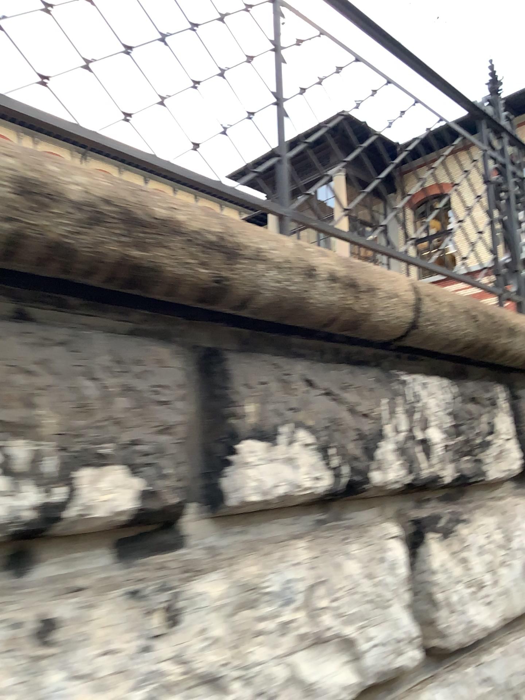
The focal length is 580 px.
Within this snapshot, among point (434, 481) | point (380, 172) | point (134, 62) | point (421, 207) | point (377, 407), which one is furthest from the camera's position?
point (421, 207)

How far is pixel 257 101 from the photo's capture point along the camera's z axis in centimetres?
160

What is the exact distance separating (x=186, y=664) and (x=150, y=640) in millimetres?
91

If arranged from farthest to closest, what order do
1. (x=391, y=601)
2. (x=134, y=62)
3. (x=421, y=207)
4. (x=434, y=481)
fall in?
1. (x=421, y=207)
2. (x=434, y=481)
3. (x=391, y=601)
4. (x=134, y=62)

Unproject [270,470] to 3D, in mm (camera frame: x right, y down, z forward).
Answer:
(20, 274, 1247)

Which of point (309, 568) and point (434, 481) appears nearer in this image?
point (309, 568)

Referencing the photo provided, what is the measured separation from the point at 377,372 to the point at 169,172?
78 centimetres

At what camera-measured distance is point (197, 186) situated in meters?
1.35

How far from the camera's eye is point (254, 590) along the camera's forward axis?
1.15 m

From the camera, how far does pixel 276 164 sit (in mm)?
1599

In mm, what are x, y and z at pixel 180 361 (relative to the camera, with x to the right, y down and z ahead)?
(-164, 38, 1184)

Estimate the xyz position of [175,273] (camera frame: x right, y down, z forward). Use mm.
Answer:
(-154, -123, 1042)

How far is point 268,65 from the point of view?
1667 mm

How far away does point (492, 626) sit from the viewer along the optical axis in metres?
1.77

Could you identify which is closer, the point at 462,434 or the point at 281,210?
the point at 281,210

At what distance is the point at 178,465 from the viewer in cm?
111

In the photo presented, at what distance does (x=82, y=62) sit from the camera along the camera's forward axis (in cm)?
119

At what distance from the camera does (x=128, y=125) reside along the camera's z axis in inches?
49.7

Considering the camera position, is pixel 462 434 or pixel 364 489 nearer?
pixel 364 489

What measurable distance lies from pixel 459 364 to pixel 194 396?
1254 mm

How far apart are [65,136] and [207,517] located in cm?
82

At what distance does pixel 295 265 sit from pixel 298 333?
1.08 feet

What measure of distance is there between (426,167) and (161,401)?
1637 millimetres
